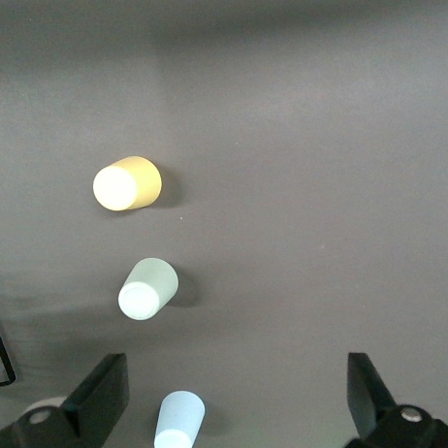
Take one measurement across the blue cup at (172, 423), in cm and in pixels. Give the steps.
Real size ≈ 6.9 cm
Opposite edges: (157, 419), (198, 432)
Apparent size = √((198 - 157)² + (432 - 419)²) = 43 px
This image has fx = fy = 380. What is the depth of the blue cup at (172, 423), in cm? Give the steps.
Distance = focal length · real size / apparent size = 380 · 6.9 / 43 = 61.0 cm
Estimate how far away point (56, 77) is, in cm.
52.3
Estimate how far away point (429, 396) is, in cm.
65.1
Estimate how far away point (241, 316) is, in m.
0.612
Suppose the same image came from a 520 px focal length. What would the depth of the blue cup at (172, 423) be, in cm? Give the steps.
Distance = focal length · real size / apparent size = 520 · 6.9 / 43 = 83.4 cm
